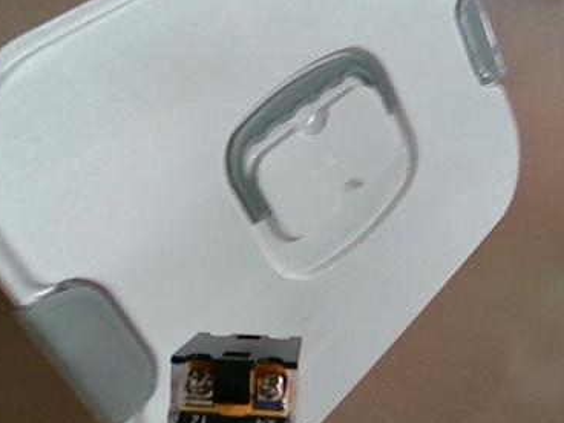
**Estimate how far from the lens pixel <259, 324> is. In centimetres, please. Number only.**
29.7

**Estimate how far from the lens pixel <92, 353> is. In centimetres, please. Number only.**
24.5

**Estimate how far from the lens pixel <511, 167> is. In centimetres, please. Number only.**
42.0

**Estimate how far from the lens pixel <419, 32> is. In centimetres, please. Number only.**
36.5

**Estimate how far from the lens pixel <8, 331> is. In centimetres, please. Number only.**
36.5

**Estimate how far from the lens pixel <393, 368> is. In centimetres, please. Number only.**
56.8

